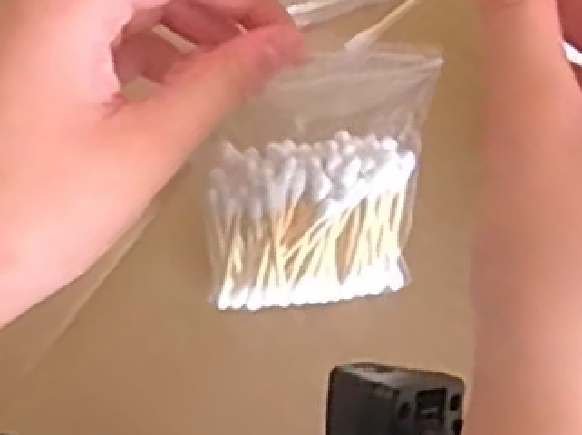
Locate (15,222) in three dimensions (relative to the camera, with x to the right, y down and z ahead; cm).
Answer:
(-6.4, 0.1, 24.1)

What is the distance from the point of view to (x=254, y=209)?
1.030 feet

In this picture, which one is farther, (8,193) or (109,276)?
(109,276)

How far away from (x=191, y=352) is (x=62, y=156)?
13.6cm

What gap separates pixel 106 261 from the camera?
0.385 metres

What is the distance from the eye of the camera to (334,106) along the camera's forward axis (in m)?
0.291

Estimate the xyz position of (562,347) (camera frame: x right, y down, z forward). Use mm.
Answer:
(54, 26, 205)

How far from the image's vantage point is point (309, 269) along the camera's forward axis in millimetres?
354

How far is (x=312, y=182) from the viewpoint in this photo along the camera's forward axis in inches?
12.45

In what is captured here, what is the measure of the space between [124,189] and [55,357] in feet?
0.441

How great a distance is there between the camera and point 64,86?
0.804 ft

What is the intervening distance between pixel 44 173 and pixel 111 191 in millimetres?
17

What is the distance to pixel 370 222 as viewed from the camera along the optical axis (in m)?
0.337

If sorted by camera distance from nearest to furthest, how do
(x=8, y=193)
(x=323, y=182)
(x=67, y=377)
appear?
(x=8, y=193) → (x=323, y=182) → (x=67, y=377)

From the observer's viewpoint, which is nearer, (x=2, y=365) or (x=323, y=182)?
(x=323, y=182)

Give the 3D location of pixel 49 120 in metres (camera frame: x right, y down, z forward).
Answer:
(-0.057, -0.023, 0.244)

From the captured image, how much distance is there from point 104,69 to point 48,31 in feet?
0.055

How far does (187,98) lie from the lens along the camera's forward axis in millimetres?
264

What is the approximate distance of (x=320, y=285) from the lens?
36.2 cm

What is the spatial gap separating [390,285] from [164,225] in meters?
0.088

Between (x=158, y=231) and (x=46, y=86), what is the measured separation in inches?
5.81

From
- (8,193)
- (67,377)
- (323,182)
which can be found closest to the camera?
(8,193)
